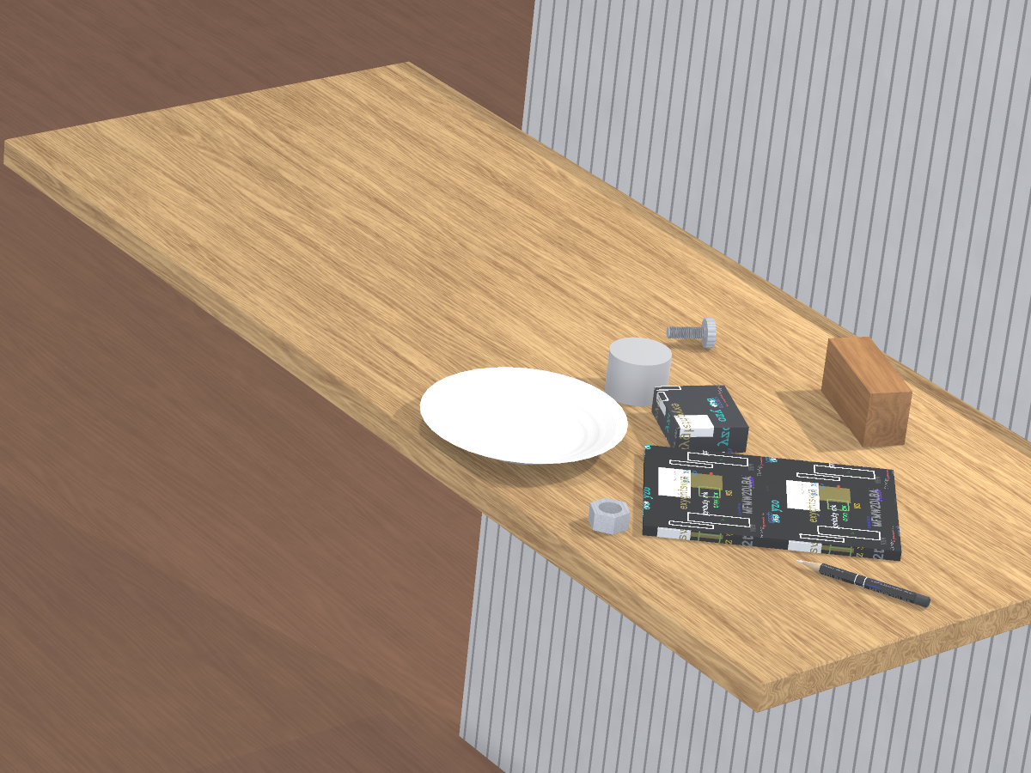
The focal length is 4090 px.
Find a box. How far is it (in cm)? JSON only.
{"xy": [700, 418], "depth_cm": 371.6}
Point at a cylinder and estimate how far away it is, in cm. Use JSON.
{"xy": [637, 370], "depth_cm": 377.1}
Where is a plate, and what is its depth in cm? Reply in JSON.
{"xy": [523, 416], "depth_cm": 373.9}
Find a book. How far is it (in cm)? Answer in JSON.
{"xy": [770, 502], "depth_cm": 362.2}
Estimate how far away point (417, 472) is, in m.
5.610
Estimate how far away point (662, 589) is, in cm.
348.3
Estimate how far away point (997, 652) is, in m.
4.171
